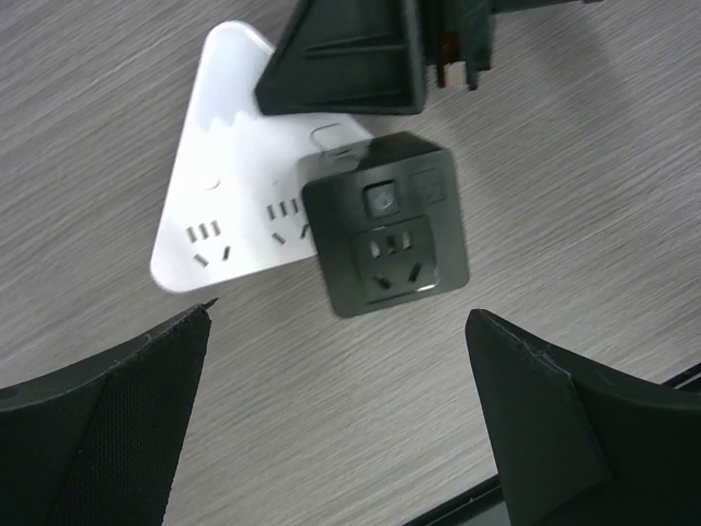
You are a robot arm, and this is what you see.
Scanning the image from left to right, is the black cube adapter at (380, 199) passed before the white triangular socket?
no
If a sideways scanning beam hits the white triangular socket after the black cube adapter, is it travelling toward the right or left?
left
